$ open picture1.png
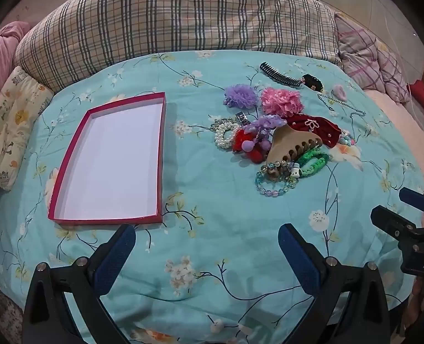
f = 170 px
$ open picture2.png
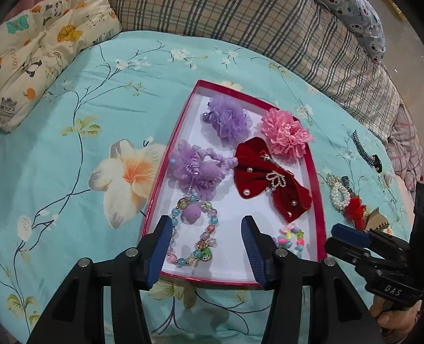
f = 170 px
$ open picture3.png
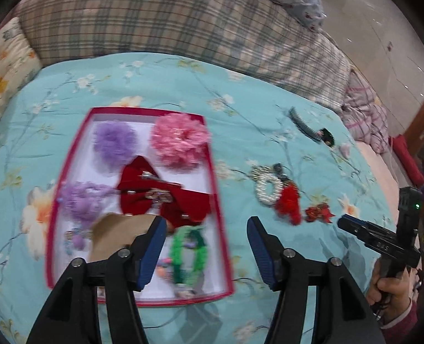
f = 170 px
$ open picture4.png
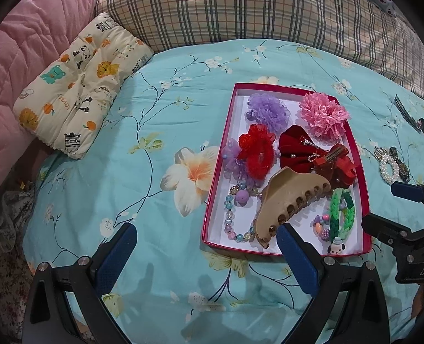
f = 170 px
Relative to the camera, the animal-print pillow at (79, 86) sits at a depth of 294 mm.
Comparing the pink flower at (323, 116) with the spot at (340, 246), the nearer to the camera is the spot at (340, 246).
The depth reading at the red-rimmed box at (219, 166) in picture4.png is 210 mm.
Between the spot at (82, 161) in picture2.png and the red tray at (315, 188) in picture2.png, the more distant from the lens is the red tray at (315, 188) in picture2.png.
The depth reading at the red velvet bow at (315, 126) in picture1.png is 275 mm.
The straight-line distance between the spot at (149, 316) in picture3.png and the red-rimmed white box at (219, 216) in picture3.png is 149 mm.
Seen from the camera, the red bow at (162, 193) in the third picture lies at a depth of 201 mm.
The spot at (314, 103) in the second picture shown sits 399 mm from the camera.
